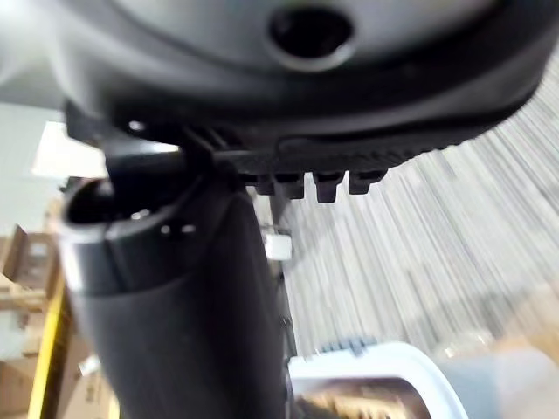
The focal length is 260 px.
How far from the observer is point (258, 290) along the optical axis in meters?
0.068

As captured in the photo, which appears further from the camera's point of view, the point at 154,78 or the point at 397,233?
the point at 397,233

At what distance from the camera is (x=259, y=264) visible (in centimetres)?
6.9

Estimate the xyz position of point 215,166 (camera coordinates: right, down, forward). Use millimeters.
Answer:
(-15, -10, 57)

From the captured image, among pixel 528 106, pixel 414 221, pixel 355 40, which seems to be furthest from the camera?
pixel 414 221

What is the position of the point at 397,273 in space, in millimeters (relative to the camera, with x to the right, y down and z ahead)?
(387, 206, 904)

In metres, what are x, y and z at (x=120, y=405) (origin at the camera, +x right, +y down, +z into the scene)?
(-0.039, 0.046, 0.062)

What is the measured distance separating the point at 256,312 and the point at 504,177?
77.4cm

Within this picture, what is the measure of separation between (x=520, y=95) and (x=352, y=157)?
0.033m

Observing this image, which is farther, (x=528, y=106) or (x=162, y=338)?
(x=528, y=106)

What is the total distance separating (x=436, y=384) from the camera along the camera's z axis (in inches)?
9.38

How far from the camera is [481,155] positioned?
663 millimetres

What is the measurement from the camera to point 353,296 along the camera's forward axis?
1112 millimetres

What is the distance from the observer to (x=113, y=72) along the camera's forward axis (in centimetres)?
4.5

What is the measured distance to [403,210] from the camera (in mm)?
873

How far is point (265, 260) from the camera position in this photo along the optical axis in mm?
73

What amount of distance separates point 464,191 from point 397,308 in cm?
44.8

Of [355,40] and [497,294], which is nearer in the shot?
[355,40]

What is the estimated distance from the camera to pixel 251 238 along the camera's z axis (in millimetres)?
66

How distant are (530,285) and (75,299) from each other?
31.53 inches

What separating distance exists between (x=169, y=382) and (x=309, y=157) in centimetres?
5.8

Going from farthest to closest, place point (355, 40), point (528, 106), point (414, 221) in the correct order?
1. point (414, 221)
2. point (528, 106)
3. point (355, 40)
